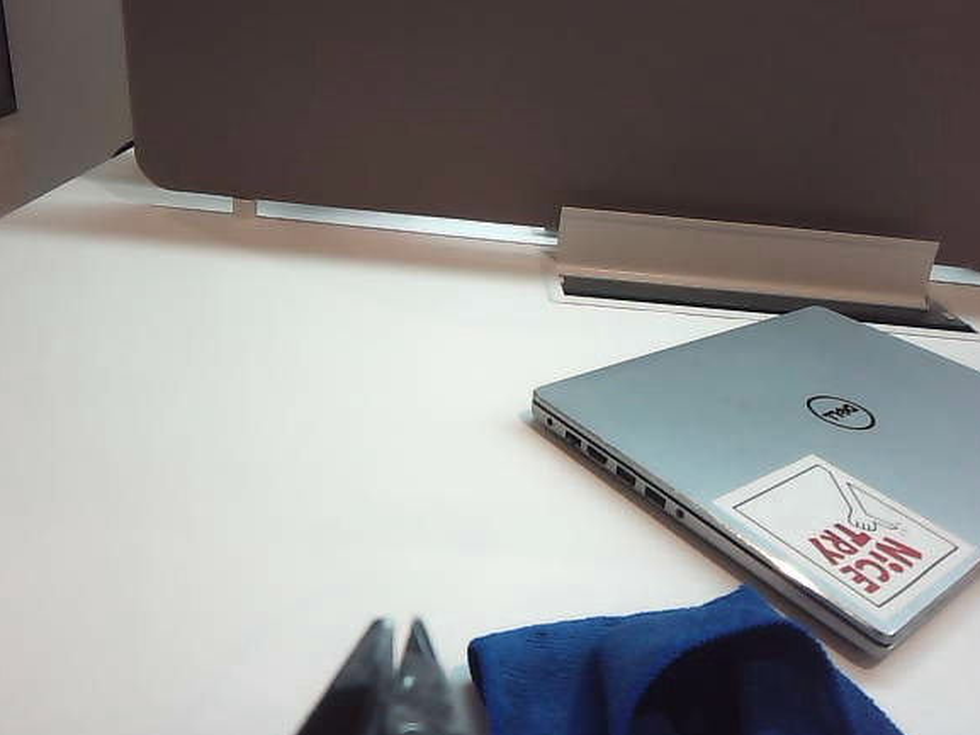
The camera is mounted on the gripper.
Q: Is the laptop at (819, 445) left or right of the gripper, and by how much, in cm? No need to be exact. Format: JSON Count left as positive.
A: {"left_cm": -20}
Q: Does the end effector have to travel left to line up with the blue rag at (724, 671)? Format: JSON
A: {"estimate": false}
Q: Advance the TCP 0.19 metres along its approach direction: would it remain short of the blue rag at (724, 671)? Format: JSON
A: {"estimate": false}
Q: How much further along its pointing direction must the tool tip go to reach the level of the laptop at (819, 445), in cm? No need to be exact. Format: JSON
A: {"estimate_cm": 30}
